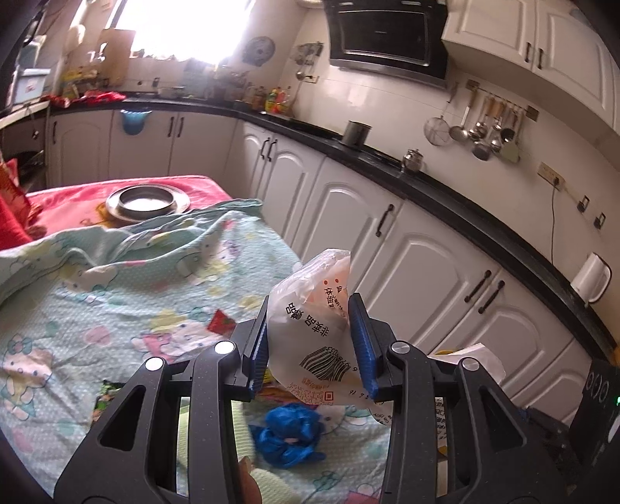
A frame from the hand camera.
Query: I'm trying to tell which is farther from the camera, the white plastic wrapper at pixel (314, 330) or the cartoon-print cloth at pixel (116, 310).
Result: The cartoon-print cloth.
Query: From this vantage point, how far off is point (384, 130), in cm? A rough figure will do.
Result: About 131 cm.
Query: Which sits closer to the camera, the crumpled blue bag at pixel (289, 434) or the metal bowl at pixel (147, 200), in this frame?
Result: The crumpled blue bag.
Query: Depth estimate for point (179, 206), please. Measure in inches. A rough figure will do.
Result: About 18 in.
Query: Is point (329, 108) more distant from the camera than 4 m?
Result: Nope.
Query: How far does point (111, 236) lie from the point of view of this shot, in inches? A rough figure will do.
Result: About 11 in.
